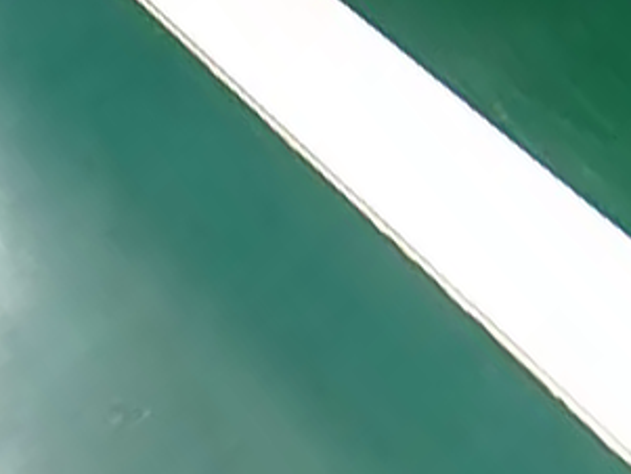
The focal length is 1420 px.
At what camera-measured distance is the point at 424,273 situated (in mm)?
323

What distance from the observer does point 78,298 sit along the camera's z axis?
1.090 feet

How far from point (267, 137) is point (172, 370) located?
6.8 centimetres

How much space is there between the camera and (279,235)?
336 mm

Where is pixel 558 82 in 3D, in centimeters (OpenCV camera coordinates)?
(6.4, -4.0, 36.8)

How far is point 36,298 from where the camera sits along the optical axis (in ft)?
1.098

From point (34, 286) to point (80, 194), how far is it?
27 mm

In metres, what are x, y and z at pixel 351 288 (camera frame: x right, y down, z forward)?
(0.008, 0.012, 0.325)

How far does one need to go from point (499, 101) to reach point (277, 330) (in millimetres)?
89

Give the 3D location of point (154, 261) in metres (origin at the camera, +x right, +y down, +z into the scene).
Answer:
(-0.038, 0.006, 0.337)

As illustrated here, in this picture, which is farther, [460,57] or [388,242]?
[460,57]

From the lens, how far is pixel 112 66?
1.257 ft

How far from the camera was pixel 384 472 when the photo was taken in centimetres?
29.7

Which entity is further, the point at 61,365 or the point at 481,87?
the point at 481,87

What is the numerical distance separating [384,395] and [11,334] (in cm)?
8.8

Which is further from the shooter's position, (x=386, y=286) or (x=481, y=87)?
(x=481, y=87)

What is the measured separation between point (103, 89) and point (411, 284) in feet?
0.359

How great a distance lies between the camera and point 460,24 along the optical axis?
1.268ft

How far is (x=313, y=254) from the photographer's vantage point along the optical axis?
1.084ft

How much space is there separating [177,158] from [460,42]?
0.084 m

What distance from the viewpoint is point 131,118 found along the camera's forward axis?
369 millimetres
